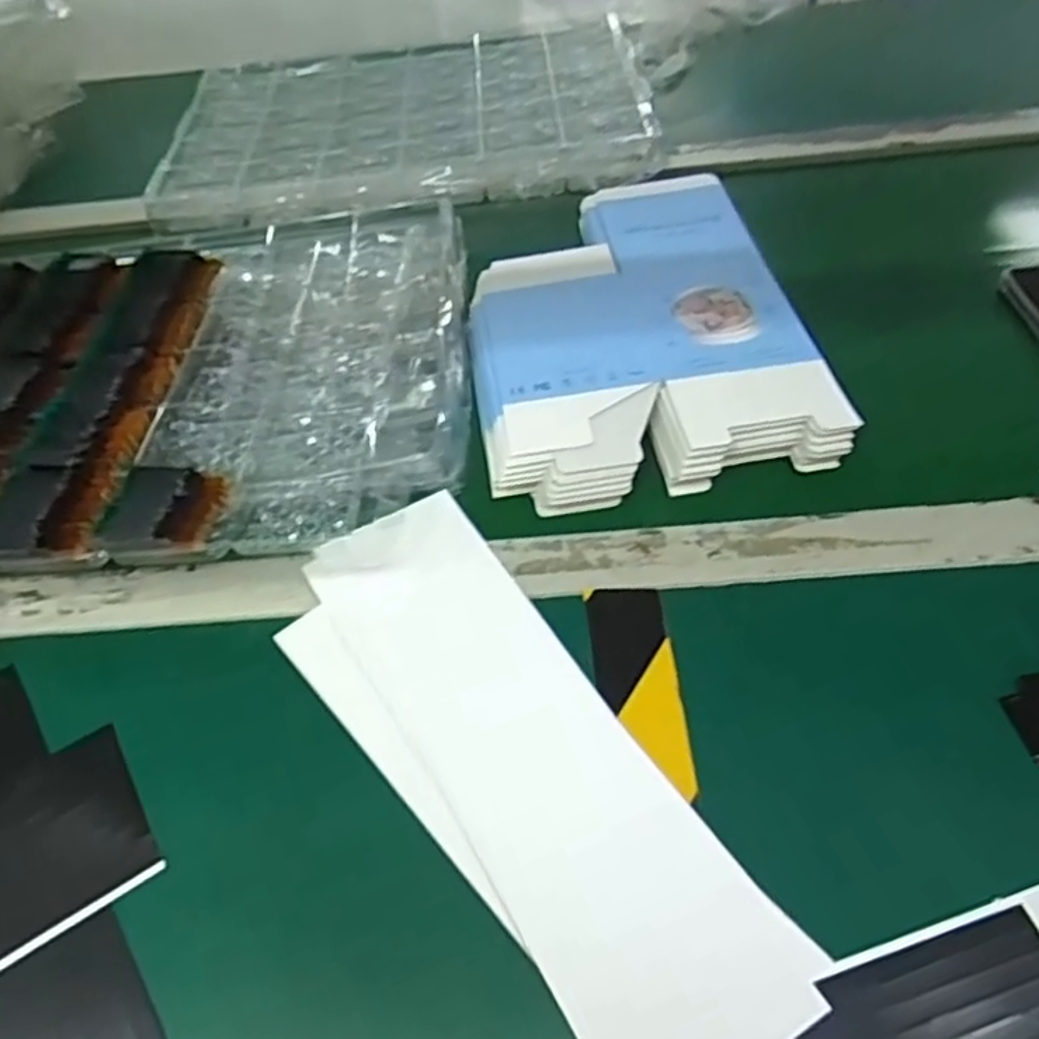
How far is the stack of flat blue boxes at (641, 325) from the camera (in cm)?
57.1
